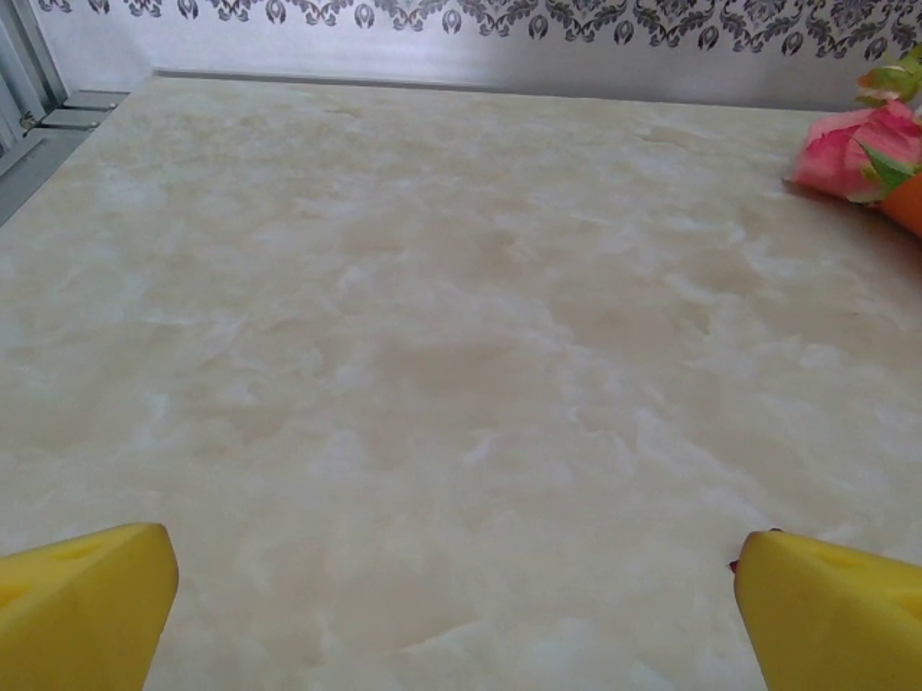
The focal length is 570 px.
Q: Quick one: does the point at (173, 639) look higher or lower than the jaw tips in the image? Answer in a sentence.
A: In the image, the point at (173, 639) appears lower than the jaw tips.
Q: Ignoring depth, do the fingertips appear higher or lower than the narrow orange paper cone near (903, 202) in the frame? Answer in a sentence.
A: The fingertips are lower in the frame.
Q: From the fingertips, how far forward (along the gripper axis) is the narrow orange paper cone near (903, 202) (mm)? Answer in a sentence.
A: Along the gripper's pointing direction, the narrow orange paper cone near (903, 202) lies ahead of the fingertips by 218 millimetres.
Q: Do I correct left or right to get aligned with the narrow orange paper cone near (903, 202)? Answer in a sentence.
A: The side of the gripper that the narrow orange paper cone near (903, 202) is on is the right.
